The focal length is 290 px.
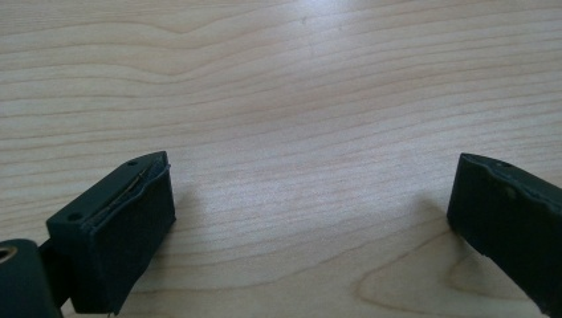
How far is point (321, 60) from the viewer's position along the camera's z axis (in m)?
0.126

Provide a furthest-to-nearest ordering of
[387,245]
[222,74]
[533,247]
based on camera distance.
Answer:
[222,74], [387,245], [533,247]

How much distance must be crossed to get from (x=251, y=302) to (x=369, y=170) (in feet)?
0.198

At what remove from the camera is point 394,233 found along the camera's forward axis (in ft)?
0.316

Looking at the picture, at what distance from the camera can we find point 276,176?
0.105m

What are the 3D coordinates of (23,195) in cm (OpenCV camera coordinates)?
(-9.3, 1.3, 10.3)

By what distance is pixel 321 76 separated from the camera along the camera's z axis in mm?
123

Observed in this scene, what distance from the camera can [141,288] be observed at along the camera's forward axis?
9.1cm

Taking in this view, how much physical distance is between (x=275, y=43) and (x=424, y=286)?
0.112 metres

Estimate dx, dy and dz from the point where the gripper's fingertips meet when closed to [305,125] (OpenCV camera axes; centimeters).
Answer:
(0.0, -1.5, 0.2)

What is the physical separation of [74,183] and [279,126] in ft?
0.258

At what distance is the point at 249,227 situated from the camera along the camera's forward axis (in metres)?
0.098

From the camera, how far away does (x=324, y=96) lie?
0.119m

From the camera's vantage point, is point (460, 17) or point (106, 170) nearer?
point (106, 170)

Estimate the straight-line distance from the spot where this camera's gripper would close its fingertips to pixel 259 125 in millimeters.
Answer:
24

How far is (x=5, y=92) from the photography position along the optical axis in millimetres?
122

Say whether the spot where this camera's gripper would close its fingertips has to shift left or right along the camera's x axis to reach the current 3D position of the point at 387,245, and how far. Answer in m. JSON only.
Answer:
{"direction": "right", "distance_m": 0.025}

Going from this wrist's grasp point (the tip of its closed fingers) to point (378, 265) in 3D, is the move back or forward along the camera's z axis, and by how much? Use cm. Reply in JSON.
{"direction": "back", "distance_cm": 1.9}

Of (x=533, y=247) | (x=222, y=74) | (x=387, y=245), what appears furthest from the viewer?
(x=222, y=74)

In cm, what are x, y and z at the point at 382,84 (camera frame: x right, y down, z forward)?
(4.3, -3.2, 12.1)

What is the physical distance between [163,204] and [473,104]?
0.123 meters

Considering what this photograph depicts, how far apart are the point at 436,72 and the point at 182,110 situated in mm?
109

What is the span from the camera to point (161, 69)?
0.410ft

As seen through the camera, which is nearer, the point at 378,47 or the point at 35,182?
the point at 35,182

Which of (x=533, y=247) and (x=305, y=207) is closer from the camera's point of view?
(x=533, y=247)

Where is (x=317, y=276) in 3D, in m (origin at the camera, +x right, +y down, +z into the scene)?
(0.011, 0.037, 0.091)

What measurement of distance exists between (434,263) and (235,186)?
0.233 ft
